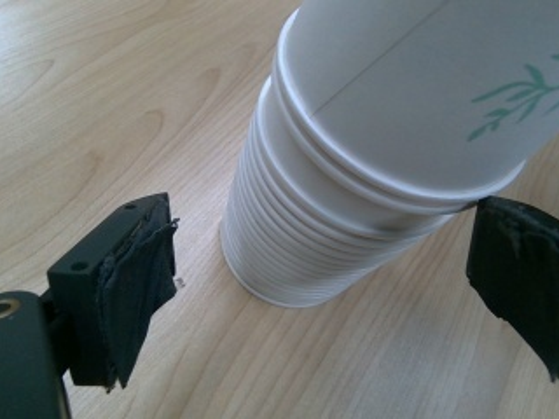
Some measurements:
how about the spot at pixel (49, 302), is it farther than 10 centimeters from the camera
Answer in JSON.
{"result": false}
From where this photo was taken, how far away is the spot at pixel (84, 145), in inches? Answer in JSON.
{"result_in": 7.5}
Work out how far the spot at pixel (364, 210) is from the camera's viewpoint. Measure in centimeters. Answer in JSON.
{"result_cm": 10.0}
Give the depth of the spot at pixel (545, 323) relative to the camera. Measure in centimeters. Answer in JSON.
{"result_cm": 7.5}
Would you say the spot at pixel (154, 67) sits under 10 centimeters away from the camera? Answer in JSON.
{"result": false}
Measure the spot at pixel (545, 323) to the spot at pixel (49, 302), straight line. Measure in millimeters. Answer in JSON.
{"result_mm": 94}
